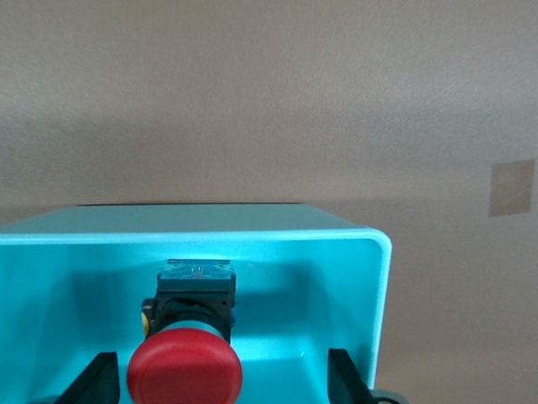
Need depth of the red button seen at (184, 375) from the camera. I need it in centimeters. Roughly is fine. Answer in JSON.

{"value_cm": 11}

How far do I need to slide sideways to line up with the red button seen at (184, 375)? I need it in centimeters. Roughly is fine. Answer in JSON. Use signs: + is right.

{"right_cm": -1}

